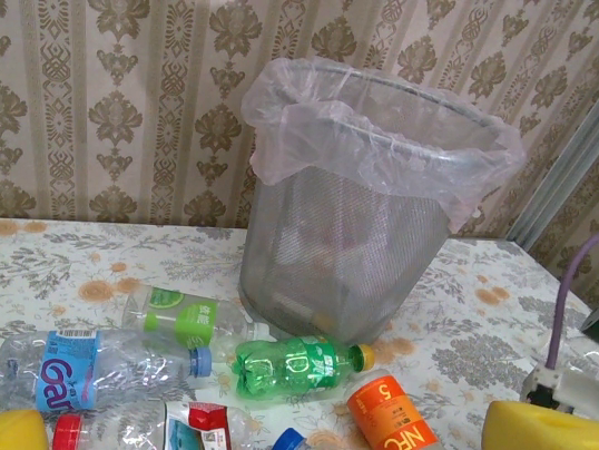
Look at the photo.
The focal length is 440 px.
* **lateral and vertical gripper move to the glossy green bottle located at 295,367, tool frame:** right 1.6 in, down 8.5 in
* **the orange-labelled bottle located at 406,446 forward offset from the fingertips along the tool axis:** 8.5 in
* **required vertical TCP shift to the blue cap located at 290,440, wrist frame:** down 9.3 in
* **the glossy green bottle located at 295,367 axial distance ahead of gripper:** 11.4 in
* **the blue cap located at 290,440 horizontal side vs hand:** right
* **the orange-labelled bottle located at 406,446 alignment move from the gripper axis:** right 5.5 in, down 9.8 in
